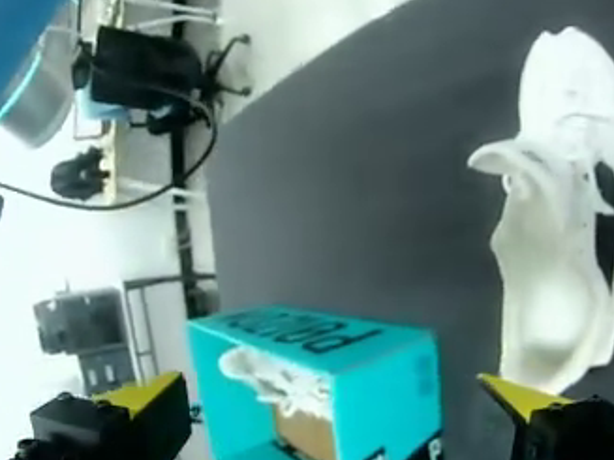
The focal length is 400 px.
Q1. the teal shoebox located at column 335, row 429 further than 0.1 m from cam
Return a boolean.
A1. True

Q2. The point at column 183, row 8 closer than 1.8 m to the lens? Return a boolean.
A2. False

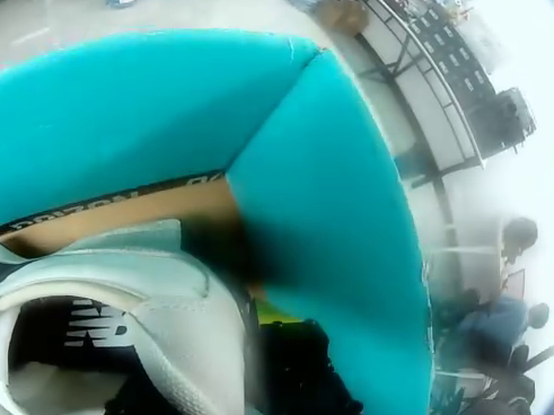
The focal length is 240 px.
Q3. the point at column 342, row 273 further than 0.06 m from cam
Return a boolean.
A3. True

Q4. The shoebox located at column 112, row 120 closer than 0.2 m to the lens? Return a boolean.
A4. True

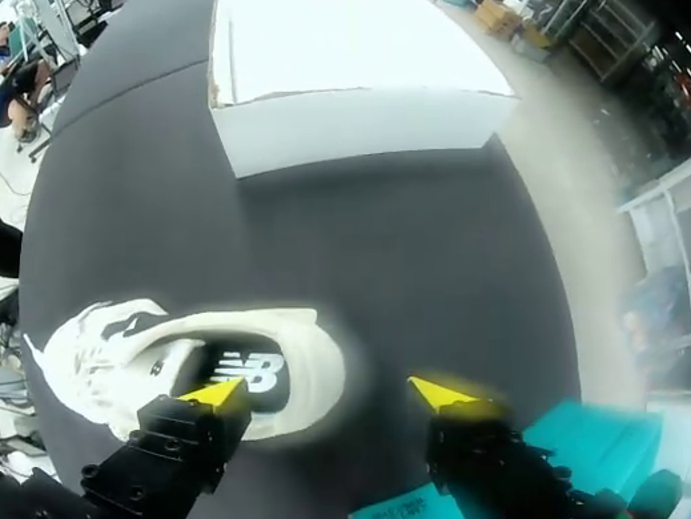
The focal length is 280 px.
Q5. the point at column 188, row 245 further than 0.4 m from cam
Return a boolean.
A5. False

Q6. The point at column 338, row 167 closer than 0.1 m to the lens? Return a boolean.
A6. False

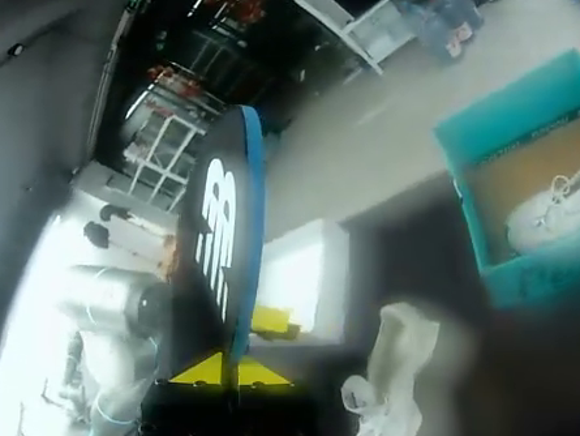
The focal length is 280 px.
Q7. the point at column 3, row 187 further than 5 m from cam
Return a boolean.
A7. False

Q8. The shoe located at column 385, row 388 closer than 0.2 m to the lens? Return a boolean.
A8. False

